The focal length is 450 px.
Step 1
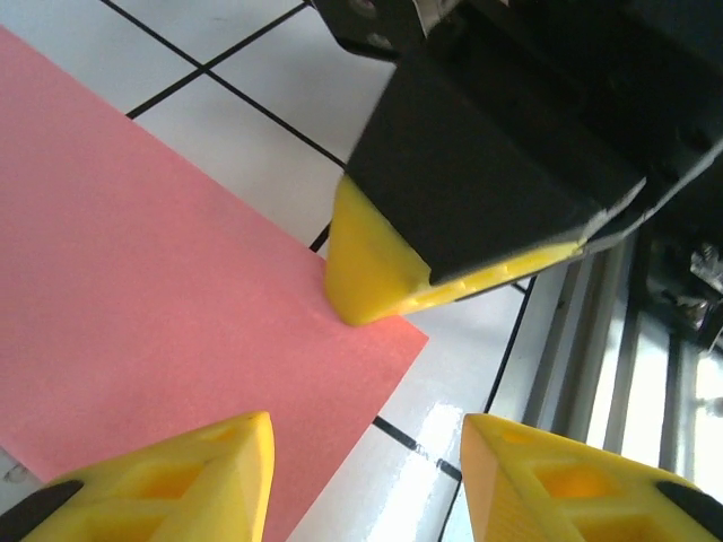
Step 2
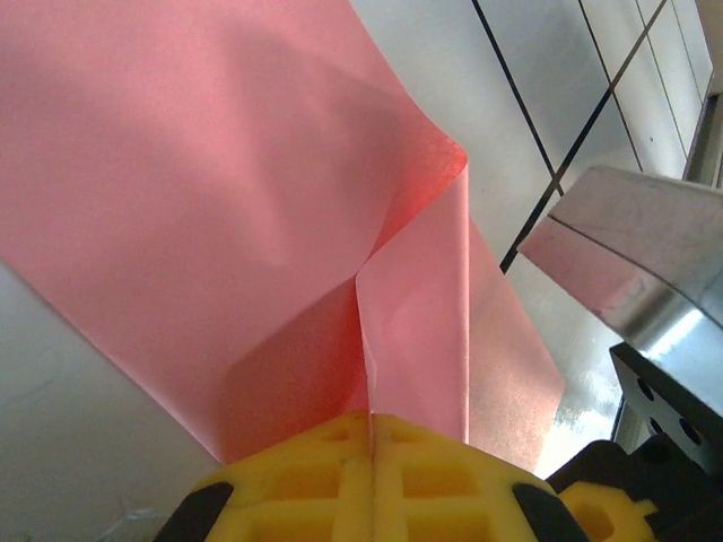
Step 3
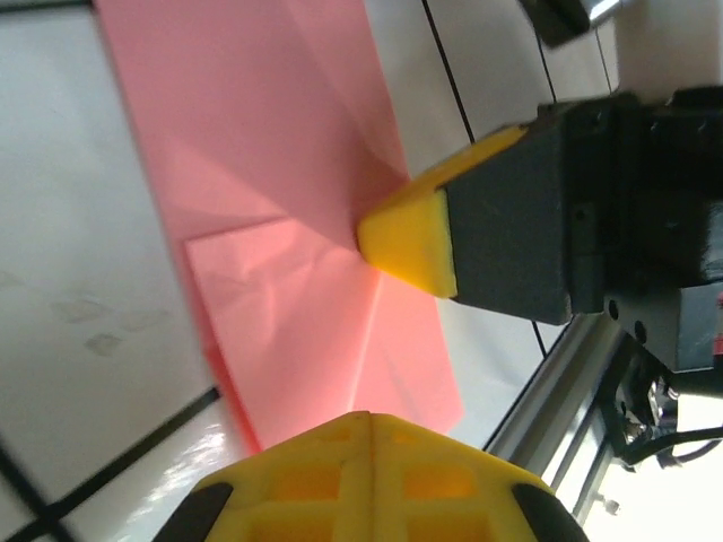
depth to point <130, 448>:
0.106 m
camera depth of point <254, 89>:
0.135 m
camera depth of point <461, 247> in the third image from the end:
0.094 m
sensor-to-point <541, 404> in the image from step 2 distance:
0.153 m
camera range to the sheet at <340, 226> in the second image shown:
0.103 m
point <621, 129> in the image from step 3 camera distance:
0.118 m
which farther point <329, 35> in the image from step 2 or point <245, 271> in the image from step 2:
Point <329, 35> in the image from step 2
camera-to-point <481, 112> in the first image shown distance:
0.093 m
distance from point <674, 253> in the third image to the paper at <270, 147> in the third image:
0.114 m
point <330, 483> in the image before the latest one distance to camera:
0.073 m
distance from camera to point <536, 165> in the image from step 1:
0.088 m
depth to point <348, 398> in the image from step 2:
0.099 m
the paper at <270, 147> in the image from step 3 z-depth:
0.137 m
